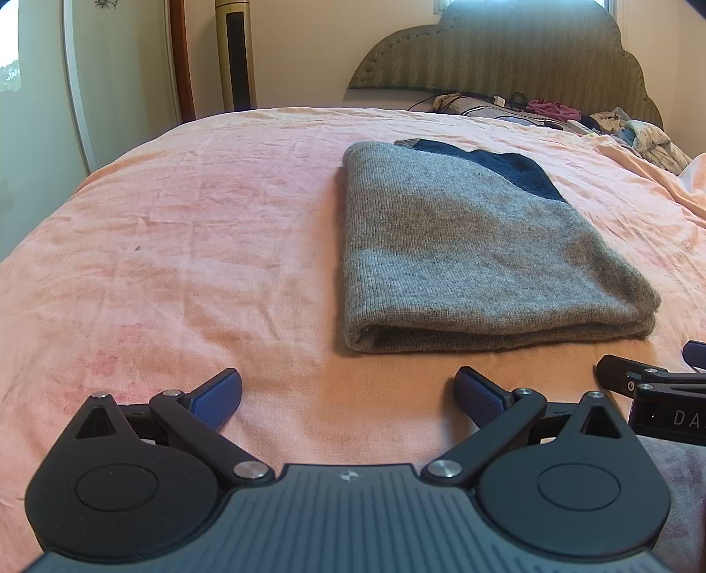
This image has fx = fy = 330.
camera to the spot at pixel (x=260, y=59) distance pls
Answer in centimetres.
112.4 cm
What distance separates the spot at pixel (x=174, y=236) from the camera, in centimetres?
24.1 cm
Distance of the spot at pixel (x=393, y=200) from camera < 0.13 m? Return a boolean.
False
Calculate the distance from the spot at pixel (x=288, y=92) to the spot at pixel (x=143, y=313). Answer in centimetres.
139.1 cm
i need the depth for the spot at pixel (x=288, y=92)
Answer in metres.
1.233 m
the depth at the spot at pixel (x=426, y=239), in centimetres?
19.5 cm
